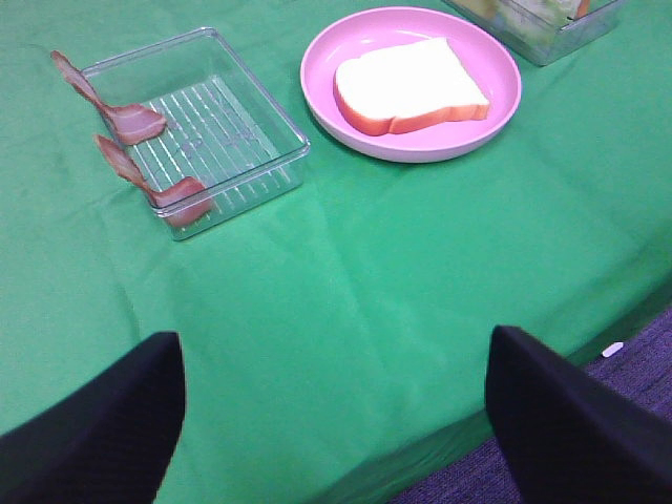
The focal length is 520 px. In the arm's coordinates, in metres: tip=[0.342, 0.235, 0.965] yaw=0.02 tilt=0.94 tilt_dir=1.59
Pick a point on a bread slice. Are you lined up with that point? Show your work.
Bread slice: pixel (414, 86)
Going straight down, the gripper lands at: (323, 493)
Gap right in the image ≈ 0.083 m
Gap up in the image ≈ 0.343 m
Image right, in the arm's axes = (cos(yaw), sin(yaw)) = (cos(0.02), sin(0.02)) = (1.000, 0.020)
Image up, in the arm's axes = (-sin(yaw), cos(yaw)) = (-0.020, 1.000)
Move = gap right × image right + gap up × image up = 0.083 × (1.000, 0.020) + 0.343 × (-0.020, 1.000) = (0.076, 0.345) m
New position = tip + move = (0.342, 0.235) + (0.076, 0.345) = (0.418, 0.580) m
Length of the move = √(0.076² + 0.345²) = 0.353 m
Lined up (within 0.02 m)? 0.353 ≥ 0.02, so no
